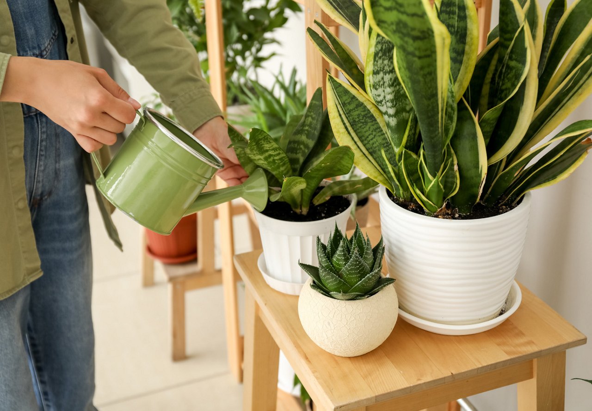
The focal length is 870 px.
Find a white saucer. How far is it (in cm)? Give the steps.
Position in the image: (467, 328)
Endpoints: (410, 323), (517, 307)
Apparent size = √((517 - 410)² + (323 - 307)²) = 108 px
Real size ≈ 14.6 cm
Depth = focal length × real size / apparent size = 870 × 14.6 / 108 = 117.6 cm
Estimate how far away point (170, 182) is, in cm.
115.7
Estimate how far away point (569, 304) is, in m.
1.460
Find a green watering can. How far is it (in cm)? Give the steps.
Position in the image: (168, 176)
Endpoints: (95, 162), (266, 192)
Apparent size = √((266 - 95)² + (192 - 162)²) = 174 px
Real size ≈ 23.4 cm
Depth = focal length × real size / apparent size = 870 × 23.4 / 174 = 117.0 cm
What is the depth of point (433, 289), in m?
1.133
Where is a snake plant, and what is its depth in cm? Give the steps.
Position in the image: (298, 159)
Endpoints: (228, 134), (374, 182)
Apparent size = √((374 - 228)² + (182 - 134)²) = 154 px
Real size ≈ 22.1 cm
Depth = focal length × real size / apparent size = 870 × 22.1 / 154 = 124.9 cm
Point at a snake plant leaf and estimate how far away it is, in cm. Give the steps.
Position in the image: (515, 113)
Endpoints: (496, 162), (531, 35)
Apparent size = √((531 - 496)² + (162 - 35)²) = 132 px
Real size ≈ 16.2 cm
Depth = focal length × real size / apparent size = 870 × 16.2 / 132 = 106.8 cm
